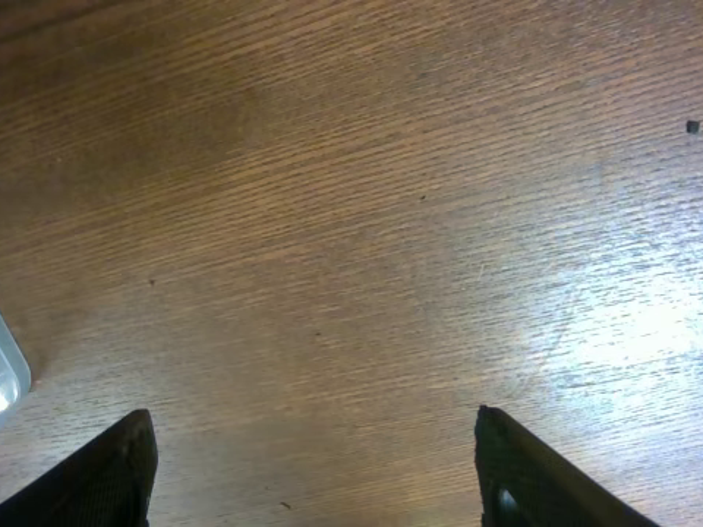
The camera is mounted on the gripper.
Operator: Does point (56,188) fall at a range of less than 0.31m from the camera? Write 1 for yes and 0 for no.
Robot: 1
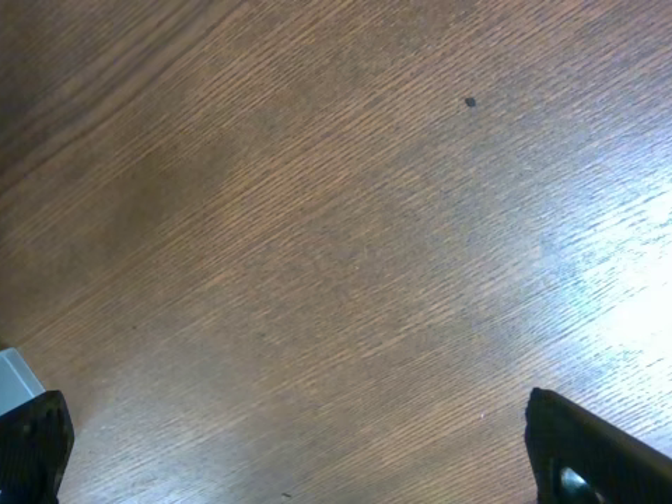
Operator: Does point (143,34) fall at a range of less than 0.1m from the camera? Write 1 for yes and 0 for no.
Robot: 0
